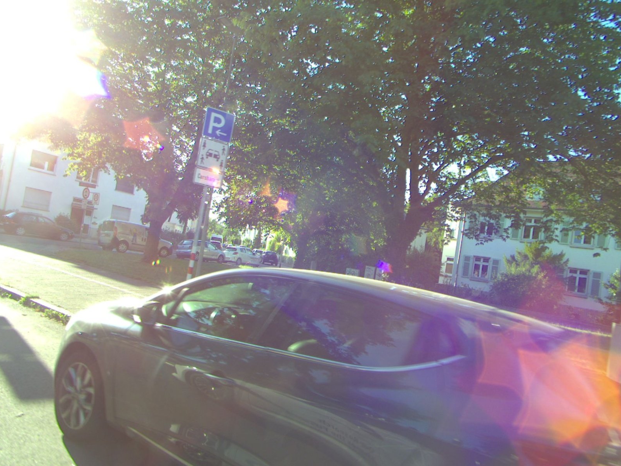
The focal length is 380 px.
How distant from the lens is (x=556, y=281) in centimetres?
2710

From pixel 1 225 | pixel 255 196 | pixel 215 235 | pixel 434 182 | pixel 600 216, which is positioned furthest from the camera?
pixel 215 235

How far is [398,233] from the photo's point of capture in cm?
1066

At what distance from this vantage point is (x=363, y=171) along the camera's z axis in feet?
40.0

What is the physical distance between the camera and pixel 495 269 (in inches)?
1167

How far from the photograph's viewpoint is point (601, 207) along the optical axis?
11.1m

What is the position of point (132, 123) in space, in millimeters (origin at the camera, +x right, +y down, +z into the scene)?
(-5394, -3193, 11800)

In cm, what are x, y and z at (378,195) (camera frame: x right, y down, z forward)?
(190, -101, 1068)

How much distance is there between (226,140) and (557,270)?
29.1 meters

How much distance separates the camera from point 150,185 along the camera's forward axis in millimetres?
16068

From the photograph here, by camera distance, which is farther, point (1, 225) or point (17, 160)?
point (17, 160)

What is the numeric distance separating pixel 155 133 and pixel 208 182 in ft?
27.5

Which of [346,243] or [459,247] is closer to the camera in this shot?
[346,243]

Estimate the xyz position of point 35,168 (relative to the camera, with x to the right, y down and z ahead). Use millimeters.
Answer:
(-23047, -5161, 32531)

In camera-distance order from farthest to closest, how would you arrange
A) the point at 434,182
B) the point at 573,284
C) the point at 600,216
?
1. the point at 573,284
2. the point at 600,216
3. the point at 434,182

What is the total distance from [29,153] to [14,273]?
24.9 meters

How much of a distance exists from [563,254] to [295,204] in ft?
69.3

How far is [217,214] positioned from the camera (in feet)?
86.1

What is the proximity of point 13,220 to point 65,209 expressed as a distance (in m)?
7.65

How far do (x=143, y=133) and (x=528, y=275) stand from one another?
2378 cm

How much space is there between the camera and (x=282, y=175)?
18703 mm

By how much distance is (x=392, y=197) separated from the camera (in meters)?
11.1

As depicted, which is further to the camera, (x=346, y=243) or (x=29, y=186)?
(x=29, y=186)
